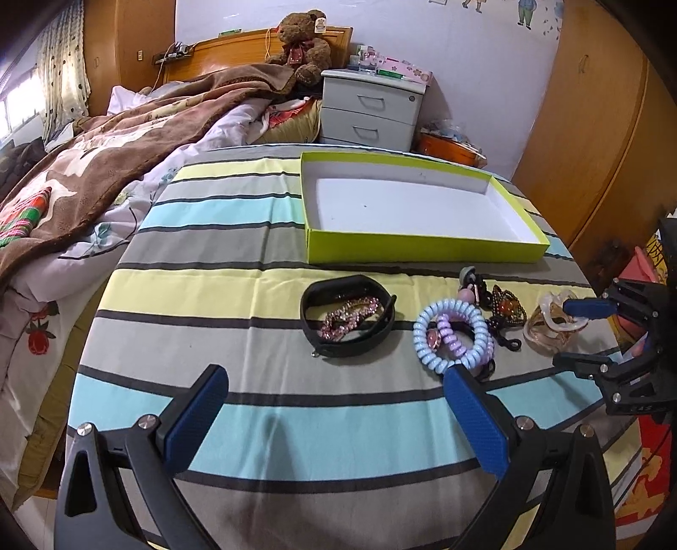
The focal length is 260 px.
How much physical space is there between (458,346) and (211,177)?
0.326 meters

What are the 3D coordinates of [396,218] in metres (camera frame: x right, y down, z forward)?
(0.063, -0.073, 0.253)

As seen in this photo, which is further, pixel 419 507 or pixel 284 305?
pixel 284 305

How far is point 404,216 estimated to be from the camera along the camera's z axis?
0.842 ft

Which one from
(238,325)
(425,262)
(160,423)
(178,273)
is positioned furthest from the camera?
(425,262)

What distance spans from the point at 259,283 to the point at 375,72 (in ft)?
3.895

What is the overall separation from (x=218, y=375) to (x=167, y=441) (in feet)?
0.142

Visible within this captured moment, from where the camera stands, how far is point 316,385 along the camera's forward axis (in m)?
0.148

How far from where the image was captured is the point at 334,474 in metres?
0.116

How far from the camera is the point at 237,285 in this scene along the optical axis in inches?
7.34

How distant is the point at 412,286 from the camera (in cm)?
20.4

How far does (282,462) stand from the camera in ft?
0.386

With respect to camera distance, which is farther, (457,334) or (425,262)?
(425,262)

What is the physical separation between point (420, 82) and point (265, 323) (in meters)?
1.287

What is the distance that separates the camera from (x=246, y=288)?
18.6cm

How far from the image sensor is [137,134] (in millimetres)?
597

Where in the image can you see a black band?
(347,317)

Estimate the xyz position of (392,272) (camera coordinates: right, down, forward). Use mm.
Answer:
(47, -15, 210)
